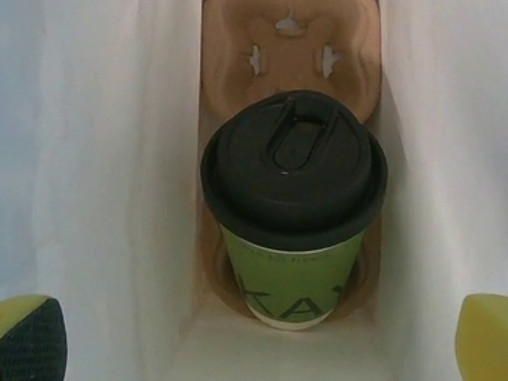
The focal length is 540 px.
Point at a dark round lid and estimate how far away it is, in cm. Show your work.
Location: (291, 169)
Endpoints: (203, 181), (382, 154)
Apparent size = sqrt((382 - 203)**2 + (181 - 154)**2) = 181 px
True size ~ 8.3 cm
Depth = focal length * true size / apparent size = 540 * 8.3 / 181 = 24.8 cm
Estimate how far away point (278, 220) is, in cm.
23.5
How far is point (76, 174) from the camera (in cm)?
19.0
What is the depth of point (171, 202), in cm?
28.5
